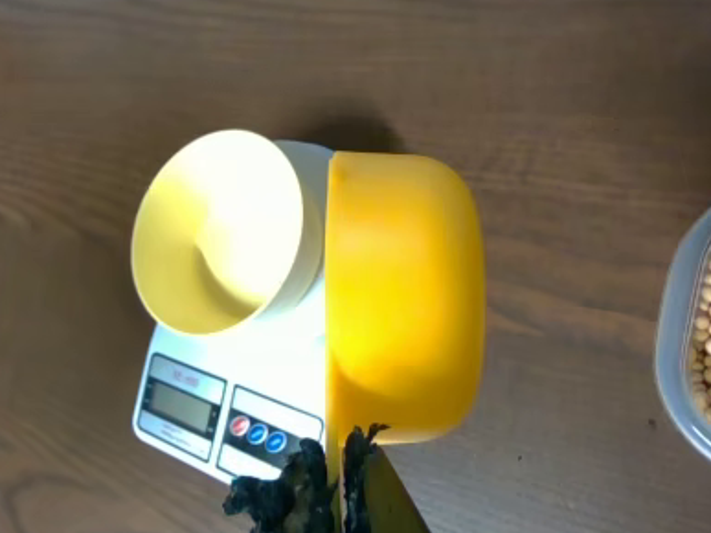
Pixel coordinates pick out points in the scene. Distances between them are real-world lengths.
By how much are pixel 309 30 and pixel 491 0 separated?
5.22 inches

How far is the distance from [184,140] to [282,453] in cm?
25.9

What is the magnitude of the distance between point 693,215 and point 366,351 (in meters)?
0.275

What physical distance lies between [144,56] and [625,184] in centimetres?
40.2

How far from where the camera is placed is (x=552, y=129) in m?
0.352

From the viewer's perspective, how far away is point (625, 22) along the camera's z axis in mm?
350

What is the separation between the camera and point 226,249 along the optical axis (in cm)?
37.2

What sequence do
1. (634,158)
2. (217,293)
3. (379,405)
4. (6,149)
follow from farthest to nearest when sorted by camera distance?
(6,149) > (217,293) > (634,158) > (379,405)

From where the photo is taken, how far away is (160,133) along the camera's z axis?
1.580 ft

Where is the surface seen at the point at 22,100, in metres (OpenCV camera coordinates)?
(-0.330, -0.165, 0.572)

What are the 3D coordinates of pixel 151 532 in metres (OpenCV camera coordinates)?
(-0.141, 0.183, 0.397)

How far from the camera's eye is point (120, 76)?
519mm

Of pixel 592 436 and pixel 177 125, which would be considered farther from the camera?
pixel 177 125

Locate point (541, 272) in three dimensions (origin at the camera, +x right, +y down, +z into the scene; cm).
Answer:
(10.2, 0.4, 33.5)

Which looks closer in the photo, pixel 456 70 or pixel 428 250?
pixel 428 250

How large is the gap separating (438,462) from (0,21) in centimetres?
64.0

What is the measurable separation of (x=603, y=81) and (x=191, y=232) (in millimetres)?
259

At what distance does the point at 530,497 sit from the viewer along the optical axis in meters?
0.310

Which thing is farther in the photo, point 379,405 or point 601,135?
point 601,135

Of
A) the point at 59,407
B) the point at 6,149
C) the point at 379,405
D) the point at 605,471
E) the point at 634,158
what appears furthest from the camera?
the point at 6,149

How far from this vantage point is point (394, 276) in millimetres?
99

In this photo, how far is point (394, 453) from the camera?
343mm

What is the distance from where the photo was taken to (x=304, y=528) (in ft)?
0.221
